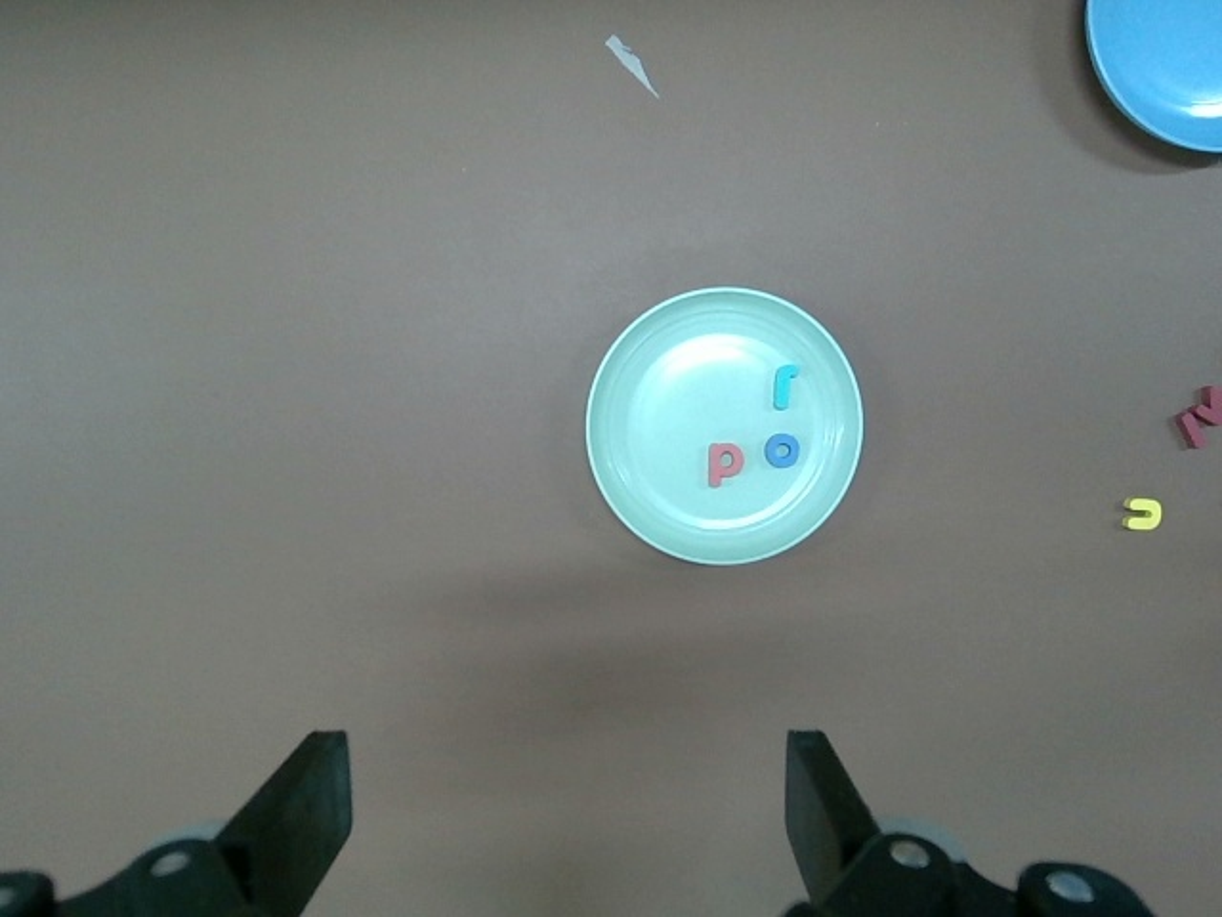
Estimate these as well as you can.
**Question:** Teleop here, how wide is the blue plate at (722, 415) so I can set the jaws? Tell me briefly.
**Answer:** It measures about 7.7 inches.

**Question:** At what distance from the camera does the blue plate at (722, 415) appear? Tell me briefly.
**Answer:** That's 21.5 inches.

